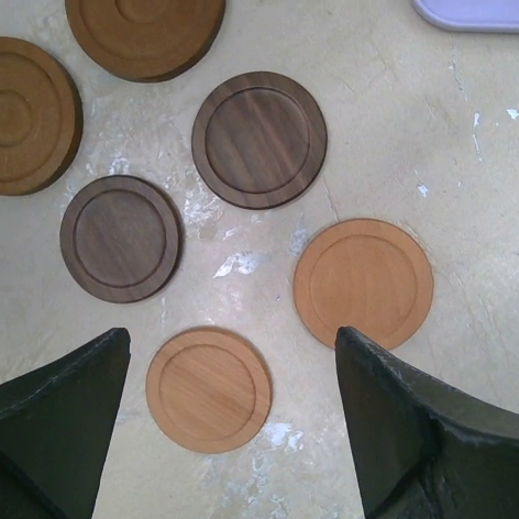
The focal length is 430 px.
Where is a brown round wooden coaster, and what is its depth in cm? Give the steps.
Position in the image: (261, 134)
Opposite edges: (259, 72), (259, 208)
Size in the image = 208 - 72 = 136 px
Real size ≈ 8.9 cm
Depth = focal length × real size / size in the image = 430 × 8.9 / 136 = 28.1 cm
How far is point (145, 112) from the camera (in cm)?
29.7
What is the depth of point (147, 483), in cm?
31.7
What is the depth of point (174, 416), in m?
0.30
